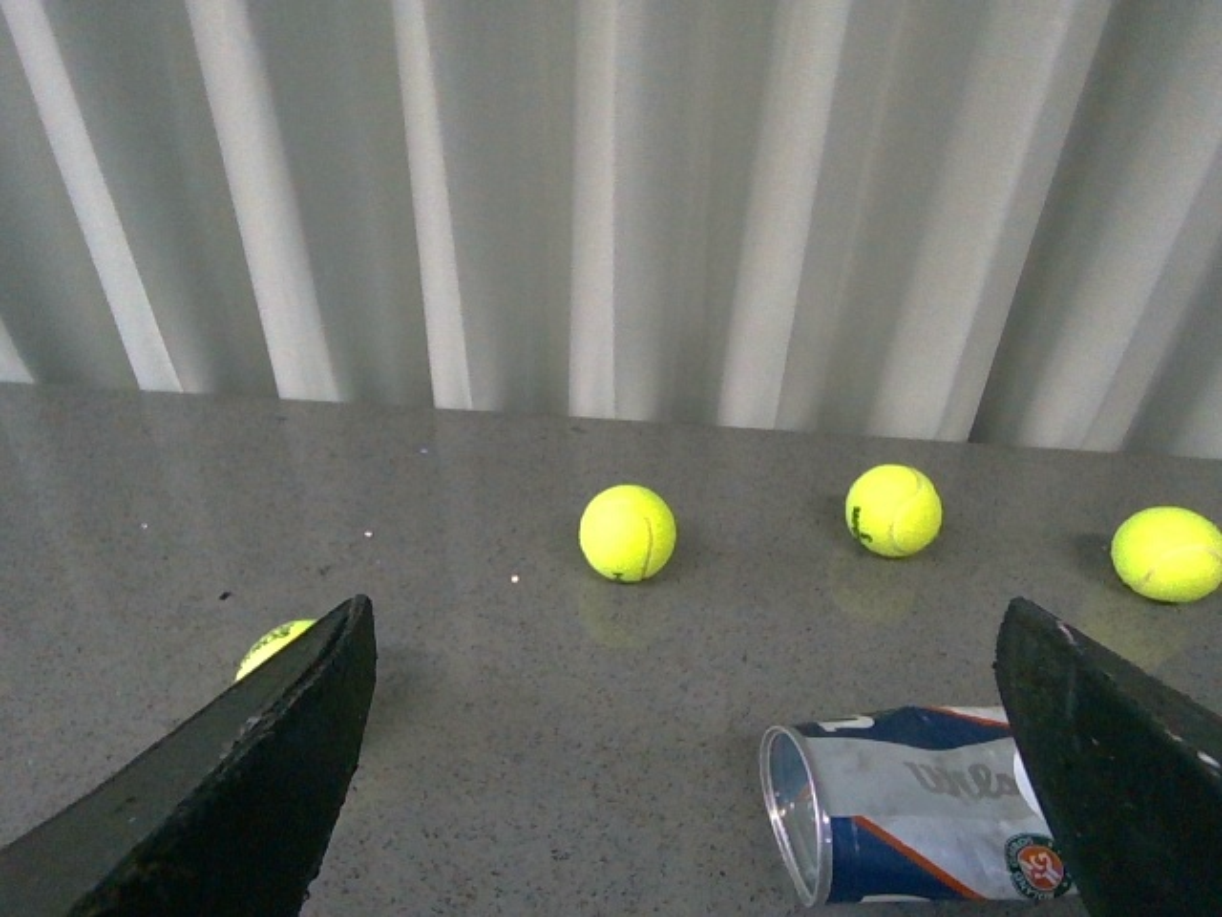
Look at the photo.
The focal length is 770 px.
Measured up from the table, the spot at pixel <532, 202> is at 20.3 cm.
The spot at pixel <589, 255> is 16.5 cm above the table.
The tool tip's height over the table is 27.4 cm.
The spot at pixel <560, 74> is 30.5 cm above the table.
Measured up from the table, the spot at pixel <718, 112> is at 28.3 cm.
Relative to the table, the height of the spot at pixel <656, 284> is 14.1 cm.
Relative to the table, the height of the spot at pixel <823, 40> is 33.7 cm.
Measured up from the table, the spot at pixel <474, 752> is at 0.0 cm.
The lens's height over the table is 34.4 cm.
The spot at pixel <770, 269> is 16.0 cm above the table.
